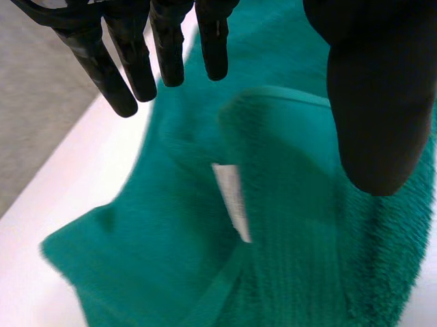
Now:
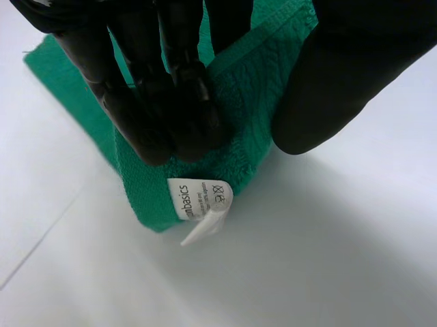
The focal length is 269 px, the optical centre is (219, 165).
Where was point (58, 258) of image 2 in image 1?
out of view
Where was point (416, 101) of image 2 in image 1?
out of view
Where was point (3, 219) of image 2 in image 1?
out of view
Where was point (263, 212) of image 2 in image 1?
out of view
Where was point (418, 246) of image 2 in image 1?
out of view
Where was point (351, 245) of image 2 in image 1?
out of view
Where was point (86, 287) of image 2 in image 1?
out of view
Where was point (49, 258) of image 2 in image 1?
out of view
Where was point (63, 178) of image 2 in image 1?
out of view
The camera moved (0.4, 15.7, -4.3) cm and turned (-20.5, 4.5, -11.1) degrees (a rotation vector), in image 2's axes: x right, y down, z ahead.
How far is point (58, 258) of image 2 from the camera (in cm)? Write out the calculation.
Same point in image 1: out of view, so can't triangulate
Depth by eye ≈ 26.9 cm
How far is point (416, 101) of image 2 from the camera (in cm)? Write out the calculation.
Same point in image 1: out of view, so can't triangulate
Depth by eye ≈ 27.1 cm
